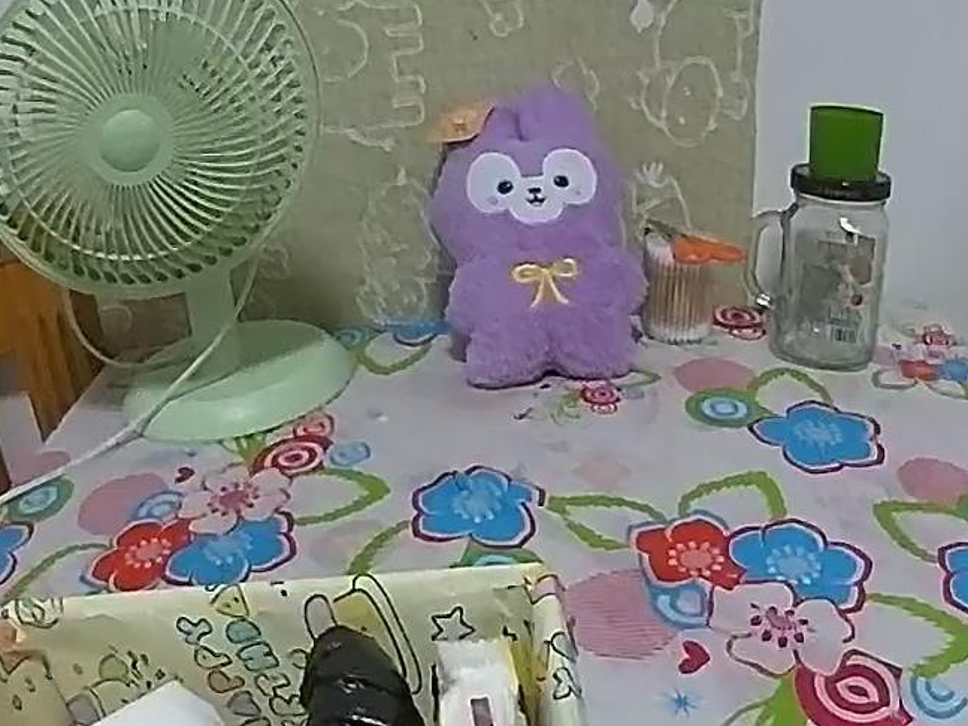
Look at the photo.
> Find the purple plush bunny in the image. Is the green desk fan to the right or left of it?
left
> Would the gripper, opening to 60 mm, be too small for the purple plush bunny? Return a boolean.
true
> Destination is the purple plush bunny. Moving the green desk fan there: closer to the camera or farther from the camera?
farther
